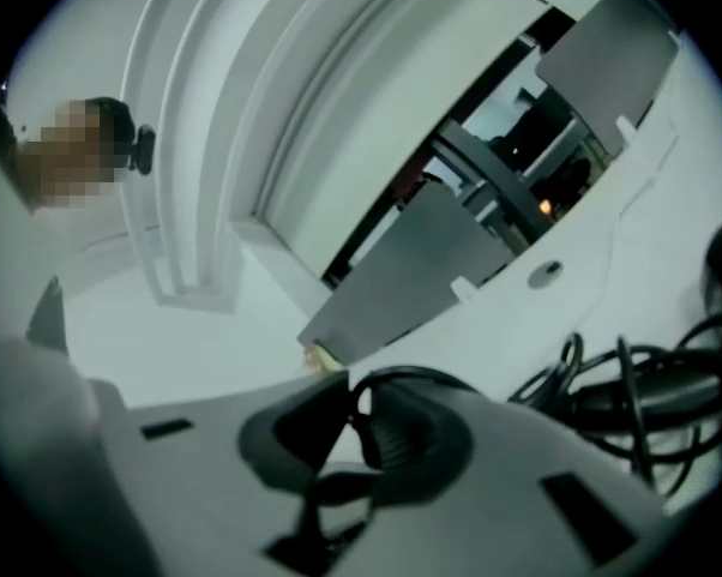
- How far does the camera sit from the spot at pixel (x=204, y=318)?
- 120 cm
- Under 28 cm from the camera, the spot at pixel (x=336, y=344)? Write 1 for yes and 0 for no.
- 0
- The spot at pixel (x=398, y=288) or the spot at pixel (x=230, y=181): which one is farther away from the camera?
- the spot at pixel (x=230, y=181)
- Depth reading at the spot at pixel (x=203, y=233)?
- 98 cm
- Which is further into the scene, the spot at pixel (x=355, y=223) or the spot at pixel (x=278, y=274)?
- the spot at pixel (x=278, y=274)
